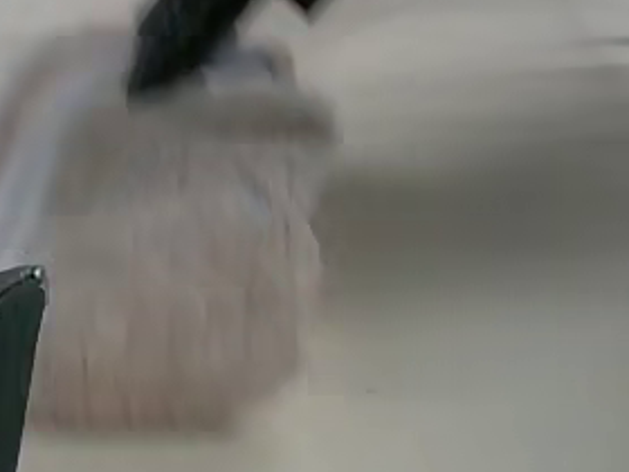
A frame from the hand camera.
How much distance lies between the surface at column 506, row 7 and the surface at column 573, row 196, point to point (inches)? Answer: ~5.2 inches
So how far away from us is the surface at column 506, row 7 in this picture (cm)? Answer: The surface at column 506, row 7 sits about 42.2 centimetres away.
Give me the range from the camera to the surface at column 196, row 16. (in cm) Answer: Approximately 28.9 centimetres.
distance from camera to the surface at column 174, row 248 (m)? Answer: That's 0.245 metres.
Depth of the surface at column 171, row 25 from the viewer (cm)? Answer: Estimated at 29.0 centimetres.
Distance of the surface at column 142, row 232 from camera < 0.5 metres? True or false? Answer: True.
